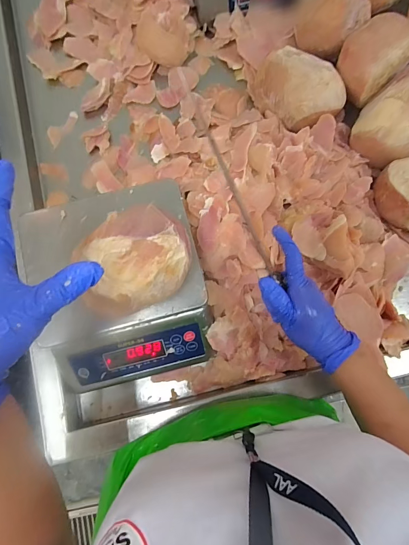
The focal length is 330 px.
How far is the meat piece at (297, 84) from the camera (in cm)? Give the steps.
Opposite edges: (262, 61), (338, 113)
Real size ~ 15.1 cm
Size in pixels = sqrt((338 - 262)**2 + (113 - 61)**2) = 92 px
Depth = focal length * real size / size in pixels = 330 * 15.1 / 92 = 54.2 cm
